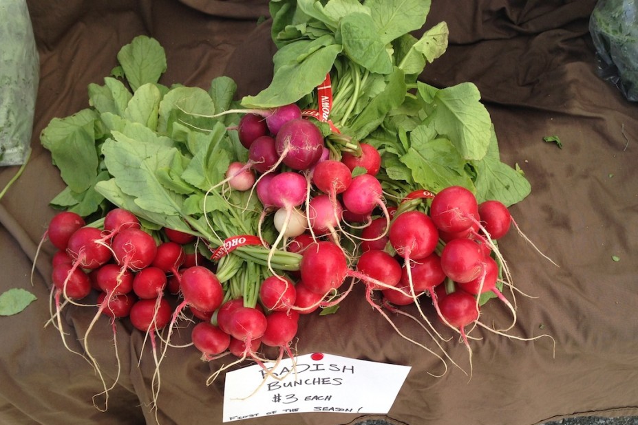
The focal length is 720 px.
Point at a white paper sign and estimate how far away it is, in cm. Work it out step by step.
Location: (312, 387)
Endpoints: (225, 394), (405, 380)
Size in pixels = √((405 - 225)² + (394 - 380)²) = 181 px
True size ≈ 13.2 cm
Depth = focal length × true size / size in pixels = 720 × 13.2 / 181 = 52.5 cm
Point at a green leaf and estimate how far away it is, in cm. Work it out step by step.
Location: (295, 78)
Endpoints: (247, 107), (341, 47)
Size in pixels = √((341 - 247)² + (107 - 47)²) = 112 px
True size ≈ 7.6 cm
Depth = focal length × true size / size in pixels = 720 × 7.6 / 112 = 48.9 cm
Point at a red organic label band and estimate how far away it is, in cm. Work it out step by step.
Location: (235, 244)
Endpoints: (212, 254), (258, 236)
Size in pixels = √((258 - 212)² + (254 - 236)²) = 49 px
True size ≈ 3.3 cm
Depth = focal length × true size / size in pixels = 720 × 3.3 / 49 = 48.5 cm
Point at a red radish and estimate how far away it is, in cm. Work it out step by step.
Location: (323, 267)
Endpoints: (319, 293), (327, 241)
Size in pixels = √((327 - 319)² + (293 - 241)²) = 53 px
True size ≈ 3.4 cm
Depth = focal length × true size / size in pixels = 720 × 3.4 / 53 = 46.2 cm
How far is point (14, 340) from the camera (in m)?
0.491
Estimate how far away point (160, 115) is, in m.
0.551
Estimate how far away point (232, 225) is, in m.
0.503
